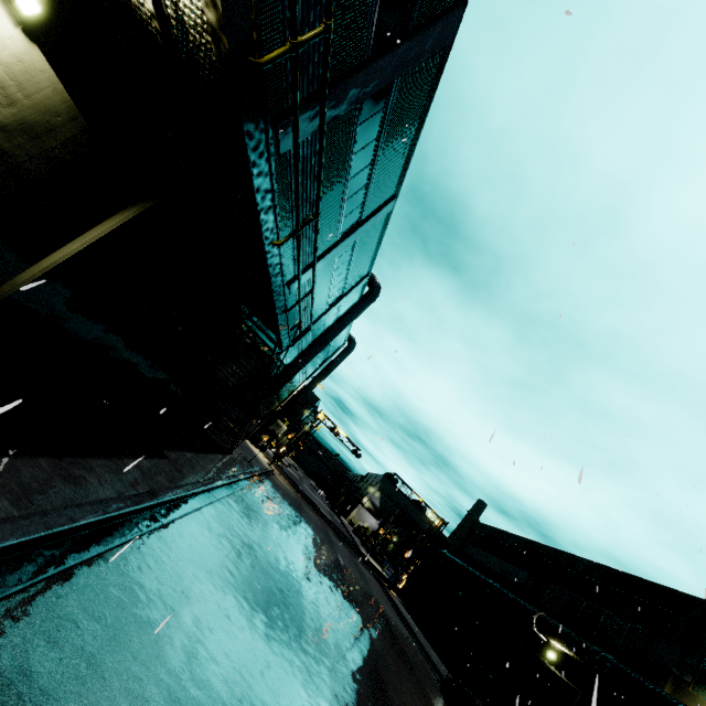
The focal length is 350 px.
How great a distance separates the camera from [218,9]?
114 inches

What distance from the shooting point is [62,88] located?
4.97 metres

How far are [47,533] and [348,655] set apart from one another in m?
9.87

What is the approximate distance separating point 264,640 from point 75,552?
14.4 ft

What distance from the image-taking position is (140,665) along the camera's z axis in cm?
418

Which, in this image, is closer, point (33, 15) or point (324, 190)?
point (33, 15)

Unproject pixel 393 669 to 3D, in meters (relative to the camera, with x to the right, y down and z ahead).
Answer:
(1.53, 12.04, 13.45)

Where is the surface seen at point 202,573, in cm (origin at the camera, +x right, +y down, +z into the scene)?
(-308, 450, 722)

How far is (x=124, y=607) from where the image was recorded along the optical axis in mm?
4711

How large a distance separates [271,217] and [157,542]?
636cm

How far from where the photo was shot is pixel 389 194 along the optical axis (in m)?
17.7

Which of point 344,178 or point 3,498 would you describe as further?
point 344,178

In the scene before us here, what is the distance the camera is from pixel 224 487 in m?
14.2

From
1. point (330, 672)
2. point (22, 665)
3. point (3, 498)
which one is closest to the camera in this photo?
point (22, 665)

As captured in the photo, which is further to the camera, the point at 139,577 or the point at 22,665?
the point at 139,577

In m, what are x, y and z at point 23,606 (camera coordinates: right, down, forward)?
(-3.36, 2.58, 3.60)

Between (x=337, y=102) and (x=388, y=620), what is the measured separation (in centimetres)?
2631

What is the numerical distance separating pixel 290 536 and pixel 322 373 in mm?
22038

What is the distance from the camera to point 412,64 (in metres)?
10.6

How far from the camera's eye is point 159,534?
23.1ft

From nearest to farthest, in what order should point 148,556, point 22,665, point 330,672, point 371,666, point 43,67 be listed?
1. point 22,665
2. point 43,67
3. point 148,556
4. point 330,672
5. point 371,666

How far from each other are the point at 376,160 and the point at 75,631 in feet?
49.6

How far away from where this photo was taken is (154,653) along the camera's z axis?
4.51 metres
